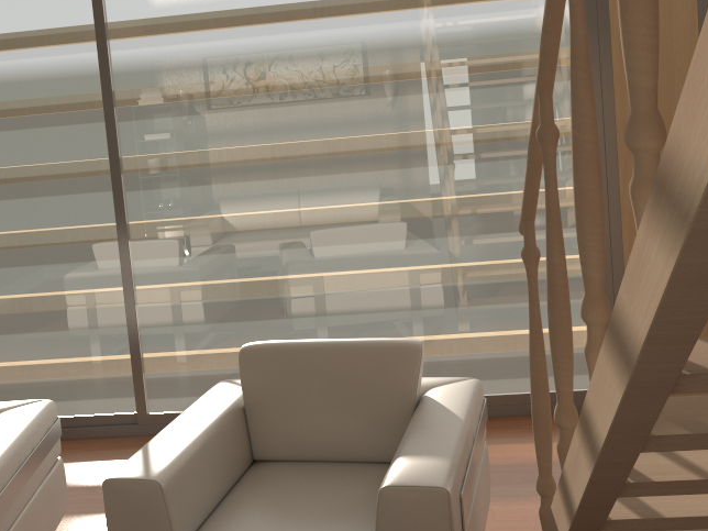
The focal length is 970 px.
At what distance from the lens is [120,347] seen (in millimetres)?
4538

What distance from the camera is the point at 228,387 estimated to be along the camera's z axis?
3.19 meters

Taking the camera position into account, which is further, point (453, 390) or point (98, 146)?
point (98, 146)

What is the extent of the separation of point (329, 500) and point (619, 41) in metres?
2.50

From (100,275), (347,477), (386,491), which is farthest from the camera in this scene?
(100,275)

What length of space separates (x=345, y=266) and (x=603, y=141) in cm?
124

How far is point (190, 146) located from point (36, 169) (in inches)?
29.2

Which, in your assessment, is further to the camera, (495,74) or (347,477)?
(495,74)

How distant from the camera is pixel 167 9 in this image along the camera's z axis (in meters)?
4.24

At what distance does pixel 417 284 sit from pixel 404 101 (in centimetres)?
82

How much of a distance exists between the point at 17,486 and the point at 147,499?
1.77 feet

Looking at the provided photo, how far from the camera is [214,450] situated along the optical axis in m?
2.77

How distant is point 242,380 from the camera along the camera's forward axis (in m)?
3.05

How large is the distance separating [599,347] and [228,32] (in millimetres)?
2875

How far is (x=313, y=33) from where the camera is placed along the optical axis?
423cm

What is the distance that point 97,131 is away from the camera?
4366 millimetres

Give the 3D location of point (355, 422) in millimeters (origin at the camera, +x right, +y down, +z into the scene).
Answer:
(3, 467, 2951)

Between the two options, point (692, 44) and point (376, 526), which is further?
point (692, 44)

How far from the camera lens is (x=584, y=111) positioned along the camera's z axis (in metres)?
1.75

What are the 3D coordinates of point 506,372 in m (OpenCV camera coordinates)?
(0.68, 0.47, 4.46)

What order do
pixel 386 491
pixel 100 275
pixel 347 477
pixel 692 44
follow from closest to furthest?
pixel 386 491
pixel 347 477
pixel 692 44
pixel 100 275

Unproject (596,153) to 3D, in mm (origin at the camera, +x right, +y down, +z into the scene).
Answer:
(431, -201, 1766)

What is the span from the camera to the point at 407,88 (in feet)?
14.0
